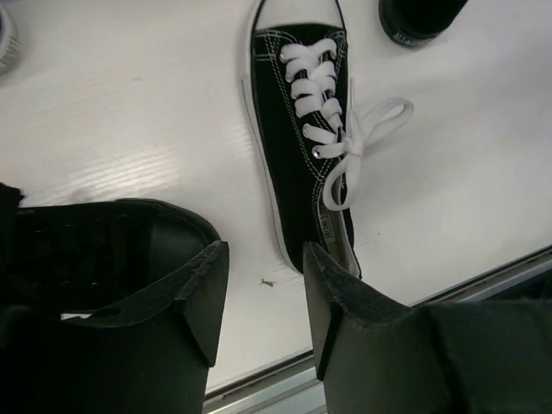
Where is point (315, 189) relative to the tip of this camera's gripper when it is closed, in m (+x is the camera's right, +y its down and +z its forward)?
(0.032, -0.032, 0.093)

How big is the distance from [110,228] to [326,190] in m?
0.149

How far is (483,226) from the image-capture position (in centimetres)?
34.6

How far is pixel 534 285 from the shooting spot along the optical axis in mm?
351

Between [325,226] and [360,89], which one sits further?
[360,89]

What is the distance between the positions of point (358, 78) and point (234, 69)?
0.115 m

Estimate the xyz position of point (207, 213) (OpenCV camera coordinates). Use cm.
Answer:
(-6.1, 0.1, 28.8)

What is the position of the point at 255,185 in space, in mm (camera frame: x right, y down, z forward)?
(-20, -23, 296)

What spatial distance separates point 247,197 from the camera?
0.295 meters

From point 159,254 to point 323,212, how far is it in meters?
0.120

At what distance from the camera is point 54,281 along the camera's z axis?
209 mm

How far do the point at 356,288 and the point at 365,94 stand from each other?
0.868ft

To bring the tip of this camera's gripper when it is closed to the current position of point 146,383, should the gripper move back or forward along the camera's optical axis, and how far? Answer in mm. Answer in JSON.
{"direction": "back", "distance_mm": 88}

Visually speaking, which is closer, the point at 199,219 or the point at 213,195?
the point at 199,219

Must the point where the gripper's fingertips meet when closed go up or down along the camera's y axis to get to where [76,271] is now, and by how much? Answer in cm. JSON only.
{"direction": "down", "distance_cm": 2.2}

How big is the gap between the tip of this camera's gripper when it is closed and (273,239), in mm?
152

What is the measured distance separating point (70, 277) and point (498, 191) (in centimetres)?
39.1

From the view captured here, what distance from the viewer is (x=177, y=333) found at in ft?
0.242

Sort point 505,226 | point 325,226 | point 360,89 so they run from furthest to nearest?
point 505,226 → point 360,89 → point 325,226

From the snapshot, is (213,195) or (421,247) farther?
(421,247)

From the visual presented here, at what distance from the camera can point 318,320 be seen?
0.092 meters

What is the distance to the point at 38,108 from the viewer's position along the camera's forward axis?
10.18 inches

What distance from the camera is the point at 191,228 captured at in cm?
24.7

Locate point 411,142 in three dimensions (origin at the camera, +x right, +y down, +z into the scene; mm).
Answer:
(129, -67, 325)

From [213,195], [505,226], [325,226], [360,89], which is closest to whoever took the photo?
[325,226]

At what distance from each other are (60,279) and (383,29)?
1.102ft

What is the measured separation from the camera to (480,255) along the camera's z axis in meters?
0.346
